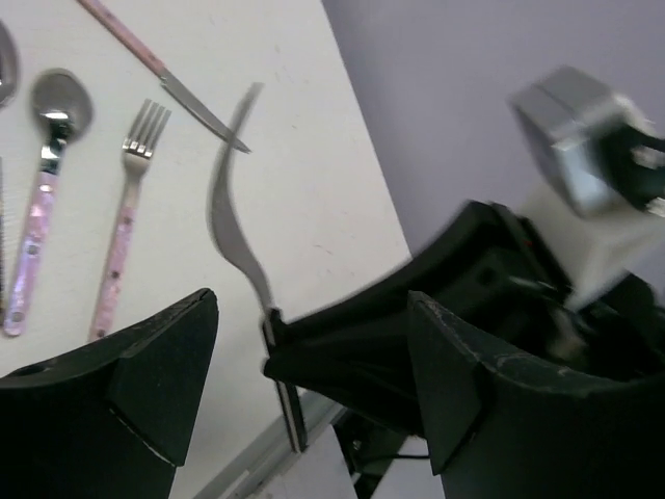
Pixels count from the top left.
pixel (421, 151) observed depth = 70.9cm
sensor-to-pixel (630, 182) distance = 12.8cm
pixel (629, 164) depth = 12.5cm
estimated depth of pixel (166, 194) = 37.6cm
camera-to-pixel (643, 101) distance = 52.9cm
